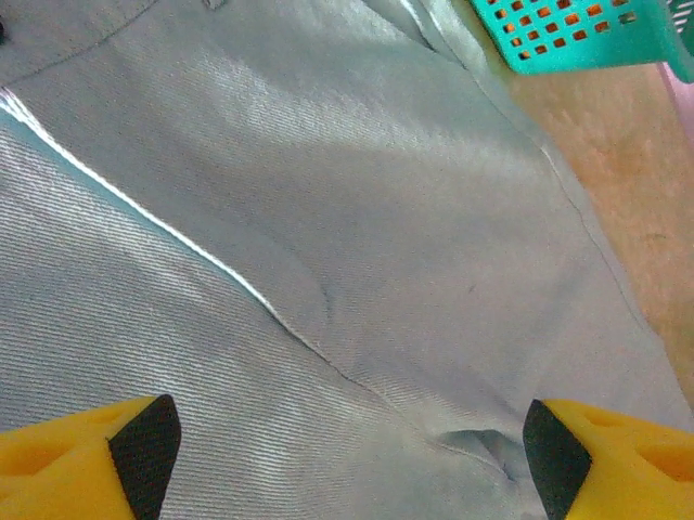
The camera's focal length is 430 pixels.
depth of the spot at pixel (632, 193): 16.1 inches
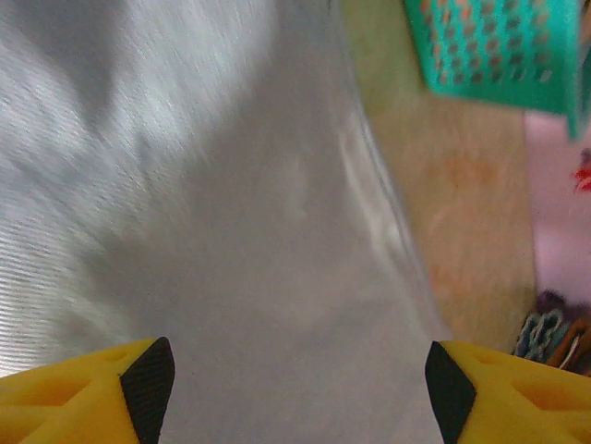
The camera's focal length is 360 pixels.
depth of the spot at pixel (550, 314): 24.6 inches
